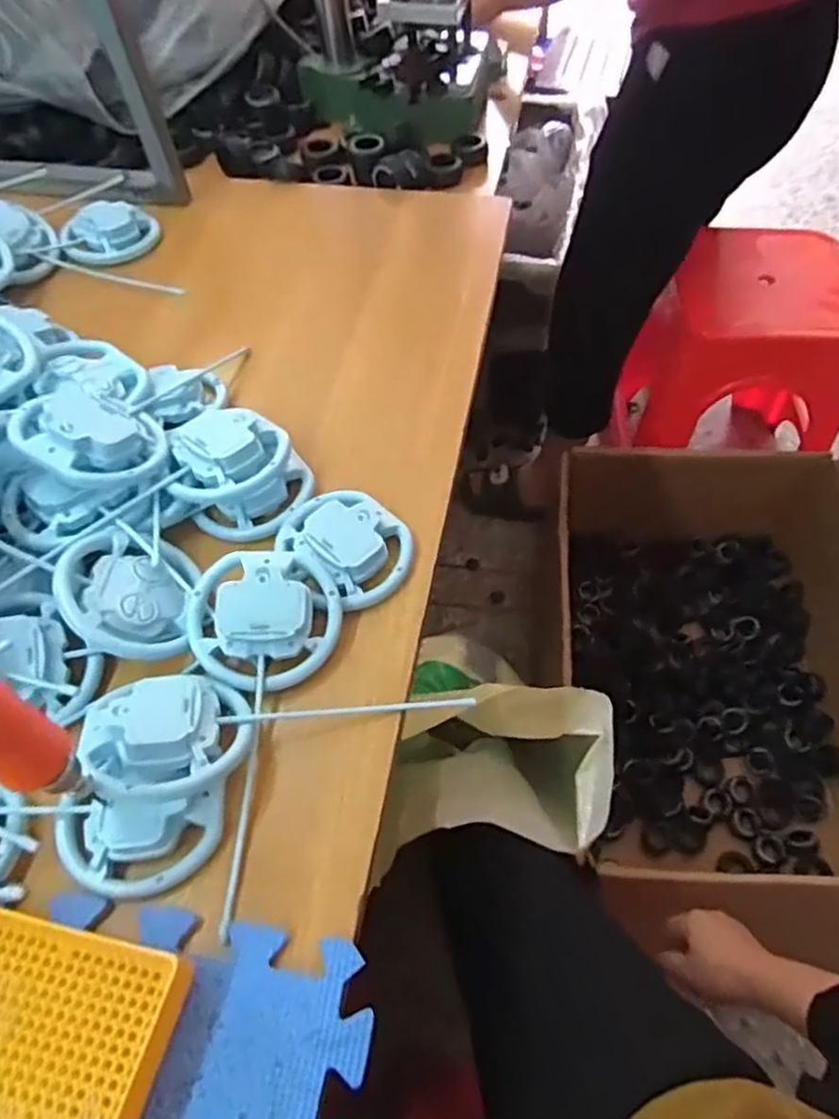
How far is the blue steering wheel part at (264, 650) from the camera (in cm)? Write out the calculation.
Endpoints: (340, 609), (218, 936)
Physical size ≈ 23.3 cm
Apparent size = √((340 − 218)² + (936 − 609)²) = 349 px
Focal length ≈ 700 px
Depth = focal length × physical size ÷ apparent size = 700 × 23.3 ÷ 349 = 46.7 cm
